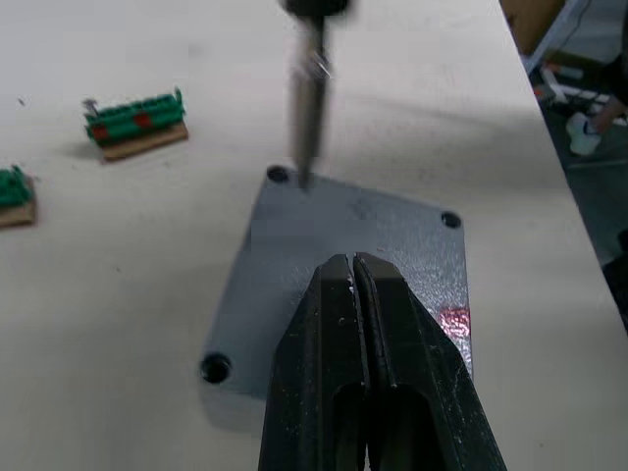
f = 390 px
(1) If I'm looking through this camera, how far away is the surface at (x=557, y=184)? Use inches. Reply in plain English.
Solution: Its depth is about 9.8 inches.
(2) Work out how much farther the surface at (x=435, y=93) lies from the camera than the surface at (x=216, y=337) does. Use inches. Reply in plain English.
Solution: Approximately 7.1 inches.
(3) Next, the distance between the surface at (x=435, y=93) and the surface at (x=119, y=103). Use inches. Reply in plain English.
Solution: Close to 8.2 inches.
